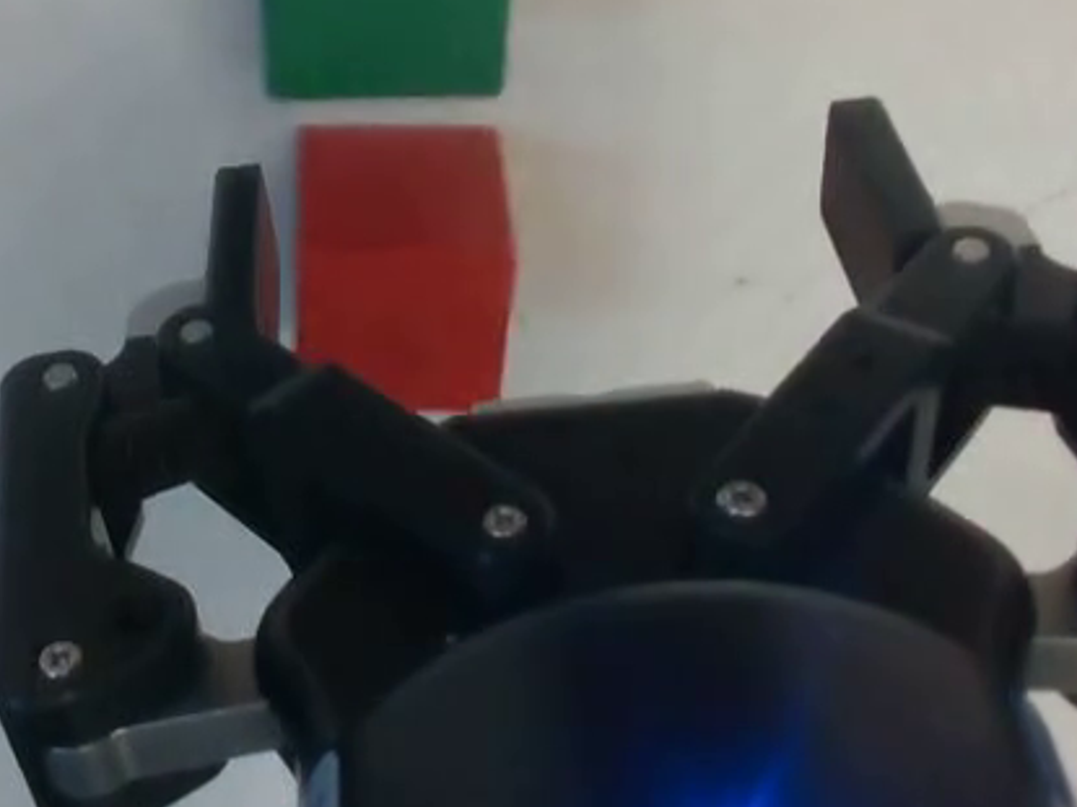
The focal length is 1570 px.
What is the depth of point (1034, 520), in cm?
47.5
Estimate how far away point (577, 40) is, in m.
0.36
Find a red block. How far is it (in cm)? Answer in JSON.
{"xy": [400, 258], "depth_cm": 34.5}
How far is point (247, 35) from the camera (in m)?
0.36
